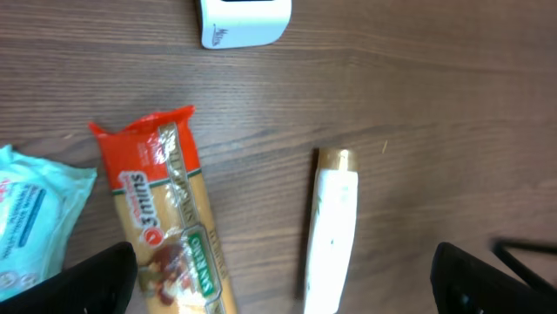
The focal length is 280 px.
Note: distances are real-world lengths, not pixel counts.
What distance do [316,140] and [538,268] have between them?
0.501 metres

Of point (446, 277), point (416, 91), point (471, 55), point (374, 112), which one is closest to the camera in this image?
point (446, 277)

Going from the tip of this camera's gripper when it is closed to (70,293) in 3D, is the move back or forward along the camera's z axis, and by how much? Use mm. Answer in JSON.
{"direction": "back", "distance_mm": 28}

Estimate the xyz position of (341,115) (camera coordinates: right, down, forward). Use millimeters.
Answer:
(81, -56, 369)

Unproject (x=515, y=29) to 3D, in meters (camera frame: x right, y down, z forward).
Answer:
(0.411, -0.224, 0.487)

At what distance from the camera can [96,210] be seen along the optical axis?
0.903 ft

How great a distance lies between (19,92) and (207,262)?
0.760 ft

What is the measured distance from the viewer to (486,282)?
69 mm

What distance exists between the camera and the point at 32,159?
0.819ft

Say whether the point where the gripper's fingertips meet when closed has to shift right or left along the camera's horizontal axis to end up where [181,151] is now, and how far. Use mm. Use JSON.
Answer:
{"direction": "left", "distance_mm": 92}

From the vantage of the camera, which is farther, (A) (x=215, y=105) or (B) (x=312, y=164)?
(B) (x=312, y=164)

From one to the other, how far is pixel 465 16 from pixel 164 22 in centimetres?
44.8

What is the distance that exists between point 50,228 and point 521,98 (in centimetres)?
69.9

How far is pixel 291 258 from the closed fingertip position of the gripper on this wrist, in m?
0.271

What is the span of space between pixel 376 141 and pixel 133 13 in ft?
1.064

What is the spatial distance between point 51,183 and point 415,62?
46.0 centimetres

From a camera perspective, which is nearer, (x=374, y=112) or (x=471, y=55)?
(x=374, y=112)

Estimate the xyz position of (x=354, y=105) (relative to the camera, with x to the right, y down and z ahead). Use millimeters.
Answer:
(100, -69, 376)

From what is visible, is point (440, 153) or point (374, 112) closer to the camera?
point (374, 112)

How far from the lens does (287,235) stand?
1.137 feet

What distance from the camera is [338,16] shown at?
364 millimetres

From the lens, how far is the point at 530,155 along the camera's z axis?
1.673ft

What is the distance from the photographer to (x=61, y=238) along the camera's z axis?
0.252m

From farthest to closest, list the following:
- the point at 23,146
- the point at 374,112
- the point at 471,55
1. the point at 471,55
2. the point at 374,112
3. the point at 23,146

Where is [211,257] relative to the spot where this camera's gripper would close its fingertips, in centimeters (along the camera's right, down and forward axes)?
(-6.8, 6.6, 18.8)

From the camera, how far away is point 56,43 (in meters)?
0.260

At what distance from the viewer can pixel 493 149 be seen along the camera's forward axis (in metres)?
0.475
